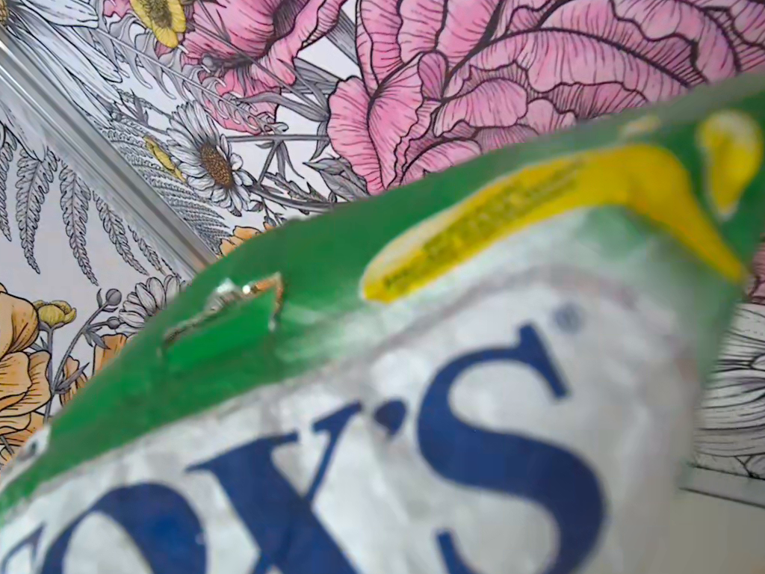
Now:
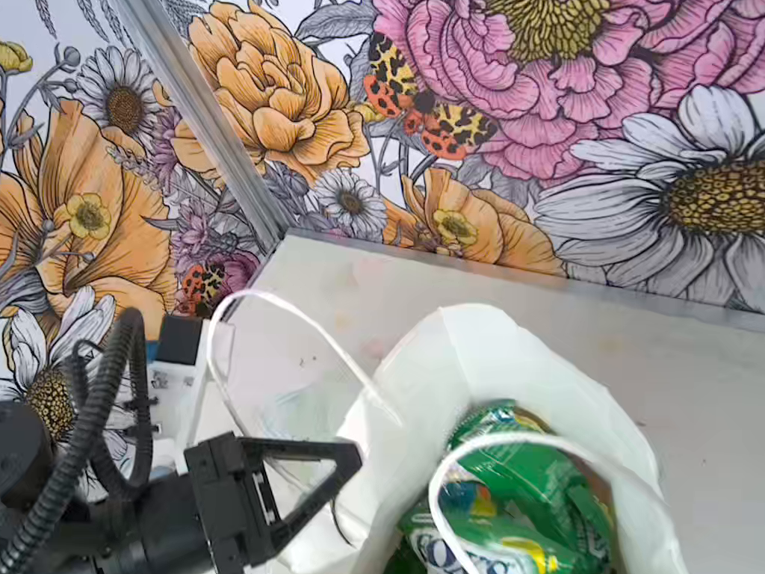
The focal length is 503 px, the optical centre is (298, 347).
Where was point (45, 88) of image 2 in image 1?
[89, 331]
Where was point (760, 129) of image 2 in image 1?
out of view
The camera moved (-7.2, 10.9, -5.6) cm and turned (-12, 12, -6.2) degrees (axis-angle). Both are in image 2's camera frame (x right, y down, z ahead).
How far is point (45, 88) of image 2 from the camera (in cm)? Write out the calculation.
In image 1: (89, 331)
Lens distortion: small, but non-square pixels can throw off triangulation
Depth ≈ 58.6 cm
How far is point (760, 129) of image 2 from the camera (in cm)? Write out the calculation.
In image 1: out of view, so can't triangulate
Depth ≈ 37.5 cm
